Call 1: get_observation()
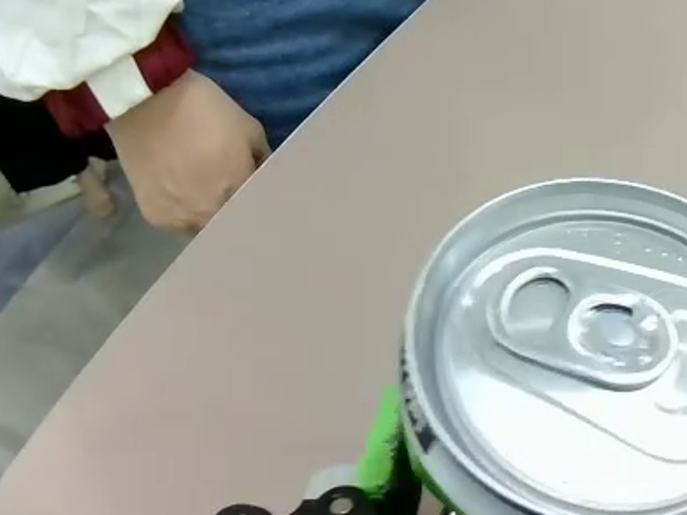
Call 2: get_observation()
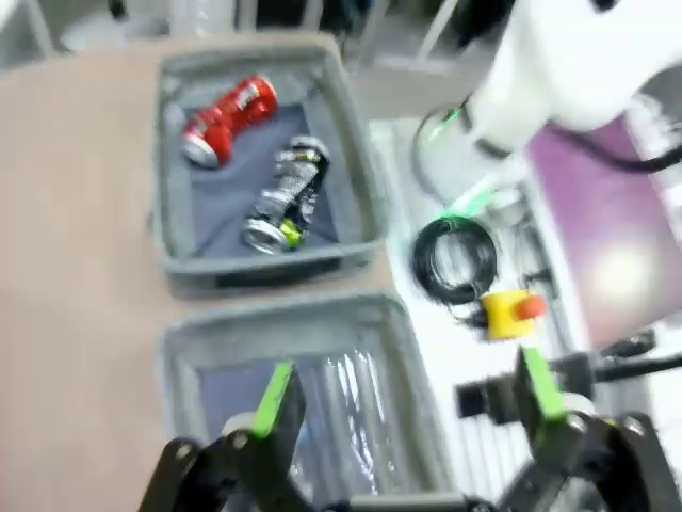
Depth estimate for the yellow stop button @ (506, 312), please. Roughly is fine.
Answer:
I'd say 58 cm.
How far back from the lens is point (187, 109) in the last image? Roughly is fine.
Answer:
Point (187, 109) in the last image sits about 45 cm away.
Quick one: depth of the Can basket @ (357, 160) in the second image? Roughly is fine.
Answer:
Estimated at 44 cm.
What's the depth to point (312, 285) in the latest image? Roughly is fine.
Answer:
42 cm.
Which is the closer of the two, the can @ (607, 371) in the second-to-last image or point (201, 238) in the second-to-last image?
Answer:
Going with the can @ (607, 371) in the second-to-last image.
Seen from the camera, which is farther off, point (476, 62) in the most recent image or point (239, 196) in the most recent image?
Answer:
Point (476, 62) in the most recent image is further.
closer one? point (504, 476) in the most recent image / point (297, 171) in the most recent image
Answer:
Point (297, 171) in the most recent image is closer.
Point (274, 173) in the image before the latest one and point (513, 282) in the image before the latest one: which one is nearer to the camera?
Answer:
Going with point (513, 282) in the image before the latest one.
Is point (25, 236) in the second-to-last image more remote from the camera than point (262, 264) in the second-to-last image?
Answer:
yes
